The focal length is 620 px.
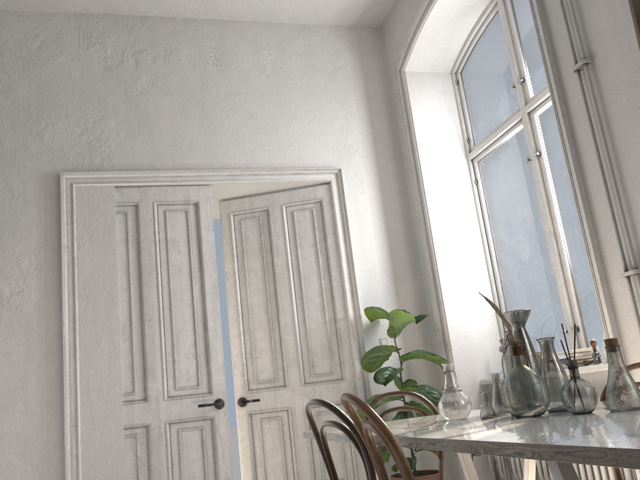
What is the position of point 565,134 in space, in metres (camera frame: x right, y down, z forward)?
(1.41, -0.60, 3.61)

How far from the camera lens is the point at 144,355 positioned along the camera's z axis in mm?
4812

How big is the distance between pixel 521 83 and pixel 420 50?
3.56ft

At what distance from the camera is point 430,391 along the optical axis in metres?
4.72

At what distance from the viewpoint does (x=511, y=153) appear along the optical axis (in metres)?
5.03

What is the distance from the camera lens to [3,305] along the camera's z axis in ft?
15.1

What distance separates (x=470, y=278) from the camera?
5279mm

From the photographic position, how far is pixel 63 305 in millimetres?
4682

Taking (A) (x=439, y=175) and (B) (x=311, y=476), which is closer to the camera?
(B) (x=311, y=476)

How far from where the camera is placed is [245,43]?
19.0 ft

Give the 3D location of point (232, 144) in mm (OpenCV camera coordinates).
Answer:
(-771, -838, 5461)

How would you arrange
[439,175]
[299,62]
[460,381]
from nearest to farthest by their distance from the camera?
[460,381]
[439,175]
[299,62]

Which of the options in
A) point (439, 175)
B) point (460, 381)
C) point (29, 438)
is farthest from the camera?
point (439, 175)

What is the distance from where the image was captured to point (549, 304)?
4638 millimetres

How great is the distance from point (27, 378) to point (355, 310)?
2619 millimetres

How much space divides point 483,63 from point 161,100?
9.16 feet

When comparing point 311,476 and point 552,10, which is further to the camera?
point 311,476

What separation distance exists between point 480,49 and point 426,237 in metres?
1.68

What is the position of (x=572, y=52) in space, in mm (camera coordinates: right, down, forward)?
(1390, -1035, 3479)

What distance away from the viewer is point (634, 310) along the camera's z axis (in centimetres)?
311

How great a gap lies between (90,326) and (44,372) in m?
0.46

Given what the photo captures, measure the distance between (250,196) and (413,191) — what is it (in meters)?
1.49

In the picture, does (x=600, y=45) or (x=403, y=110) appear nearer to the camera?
(x=600, y=45)
